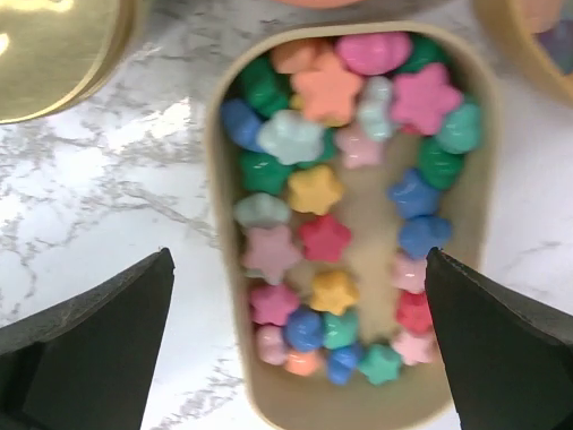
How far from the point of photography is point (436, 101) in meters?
0.147

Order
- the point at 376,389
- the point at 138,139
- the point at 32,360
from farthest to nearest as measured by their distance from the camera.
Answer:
the point at 376,389 → the point at 138,139 → the point at 32,360

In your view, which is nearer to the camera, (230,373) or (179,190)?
(179,190)

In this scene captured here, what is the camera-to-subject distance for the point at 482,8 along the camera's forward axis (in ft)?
0.495

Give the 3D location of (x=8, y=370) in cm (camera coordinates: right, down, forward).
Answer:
(-4.2, 2.4, 6.9)

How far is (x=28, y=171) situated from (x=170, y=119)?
6.9 cm

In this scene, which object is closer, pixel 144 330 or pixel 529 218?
pixel 144 330

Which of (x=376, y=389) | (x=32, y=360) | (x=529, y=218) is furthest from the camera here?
(x=376, y=389)

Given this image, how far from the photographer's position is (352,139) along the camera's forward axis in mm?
173

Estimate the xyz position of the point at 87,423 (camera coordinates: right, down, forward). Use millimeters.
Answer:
(-41, 43, 94)

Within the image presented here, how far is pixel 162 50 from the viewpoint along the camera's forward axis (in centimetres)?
17.6

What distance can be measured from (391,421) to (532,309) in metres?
0.154

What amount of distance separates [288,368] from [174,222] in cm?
9.5

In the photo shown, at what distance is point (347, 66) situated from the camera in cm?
14.8

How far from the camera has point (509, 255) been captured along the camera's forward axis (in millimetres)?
225

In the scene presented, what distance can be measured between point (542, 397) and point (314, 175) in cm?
11.9

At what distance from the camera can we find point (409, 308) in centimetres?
21.7

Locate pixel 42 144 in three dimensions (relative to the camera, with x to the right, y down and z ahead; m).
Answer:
(-0.105, -0.031, 0.193)

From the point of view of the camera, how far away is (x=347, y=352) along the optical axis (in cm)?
22.7

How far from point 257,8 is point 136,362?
0.433 ft

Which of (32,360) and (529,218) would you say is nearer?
(32,360)

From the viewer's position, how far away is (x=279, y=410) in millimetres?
220

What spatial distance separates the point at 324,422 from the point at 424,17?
193 mm
